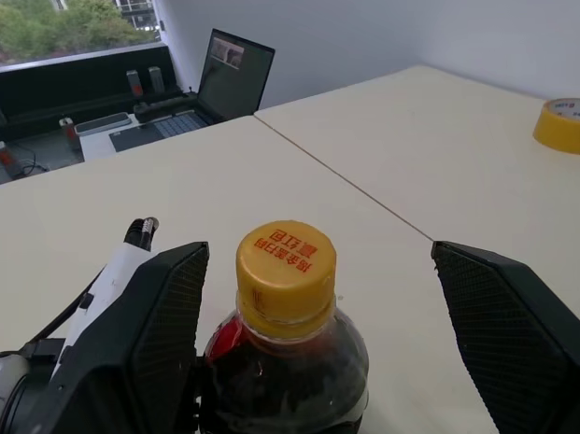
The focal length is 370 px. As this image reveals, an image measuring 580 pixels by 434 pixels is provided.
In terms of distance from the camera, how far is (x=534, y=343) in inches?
2.51

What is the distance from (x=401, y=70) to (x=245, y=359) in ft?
2.69

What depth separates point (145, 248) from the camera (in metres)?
0.13

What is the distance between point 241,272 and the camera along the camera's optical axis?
0.09 meters

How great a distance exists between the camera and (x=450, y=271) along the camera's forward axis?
0.310 feet

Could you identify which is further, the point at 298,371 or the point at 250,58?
the point at 250,58

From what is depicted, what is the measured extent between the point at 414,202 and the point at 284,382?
0.31 metres

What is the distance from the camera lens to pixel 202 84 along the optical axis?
95.6 cm

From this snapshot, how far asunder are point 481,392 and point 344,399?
0.05 metres

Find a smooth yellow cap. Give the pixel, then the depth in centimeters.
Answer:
(286, 264), 9.1 centimeters

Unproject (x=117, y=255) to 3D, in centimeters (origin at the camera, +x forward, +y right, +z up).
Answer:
(12.5, -6.0, -1.4)

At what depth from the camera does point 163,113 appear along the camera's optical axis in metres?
0.94

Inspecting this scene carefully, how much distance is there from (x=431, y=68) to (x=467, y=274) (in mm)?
756

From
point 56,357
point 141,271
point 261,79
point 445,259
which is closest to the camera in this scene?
point 141,271

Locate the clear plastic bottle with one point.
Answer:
(286, 369)

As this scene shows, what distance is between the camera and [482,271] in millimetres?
80

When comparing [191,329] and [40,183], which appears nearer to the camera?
[191,329]

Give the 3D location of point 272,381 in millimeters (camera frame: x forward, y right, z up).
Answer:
(109, -5, -50)

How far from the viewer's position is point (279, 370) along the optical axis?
0.11 meters
